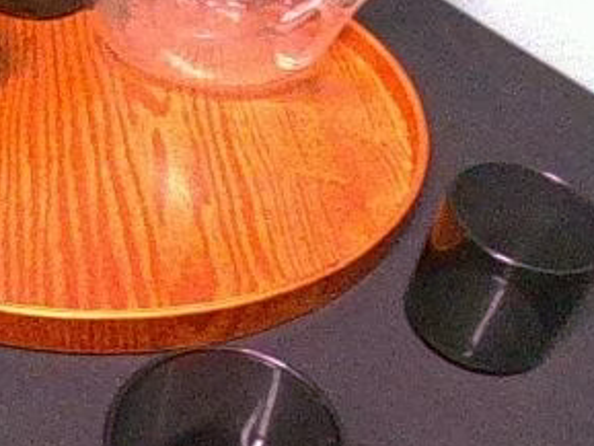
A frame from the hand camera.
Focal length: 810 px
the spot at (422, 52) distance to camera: 0.52 m
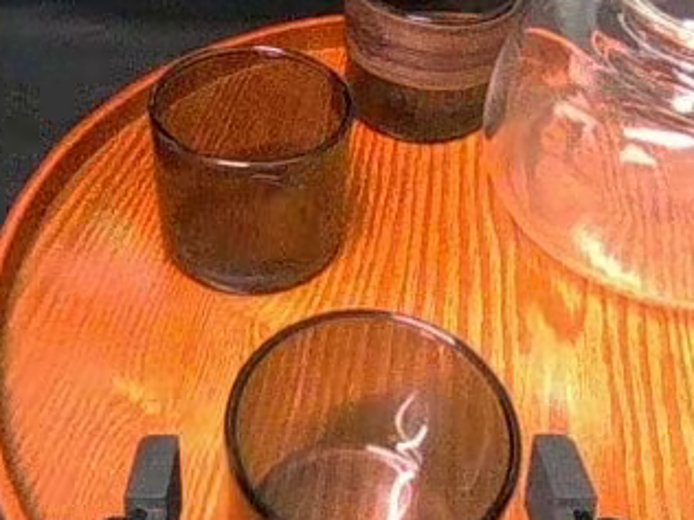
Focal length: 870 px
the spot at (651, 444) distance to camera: 0.27 m
